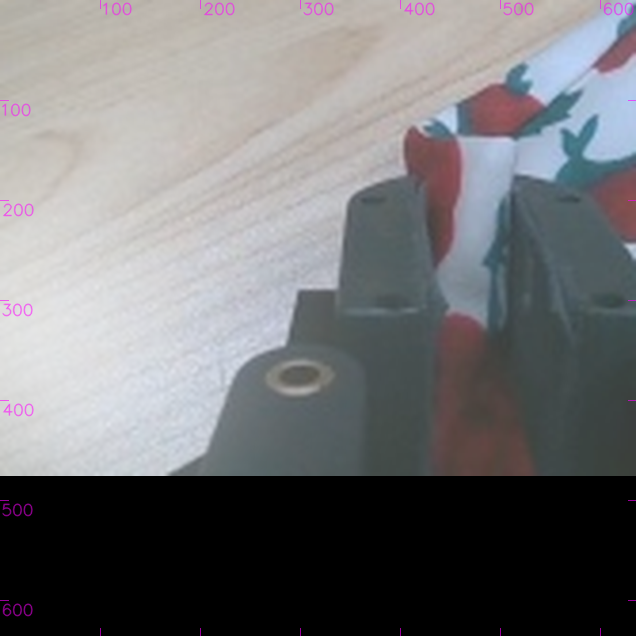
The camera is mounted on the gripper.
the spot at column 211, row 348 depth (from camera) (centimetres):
11
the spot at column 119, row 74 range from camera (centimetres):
14
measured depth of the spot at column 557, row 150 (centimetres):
11
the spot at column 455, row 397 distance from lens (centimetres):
9
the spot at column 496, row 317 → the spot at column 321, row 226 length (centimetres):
4
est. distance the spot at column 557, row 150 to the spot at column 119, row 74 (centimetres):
7
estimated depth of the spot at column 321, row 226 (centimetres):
12
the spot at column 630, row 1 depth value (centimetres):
12
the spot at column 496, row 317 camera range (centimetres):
9
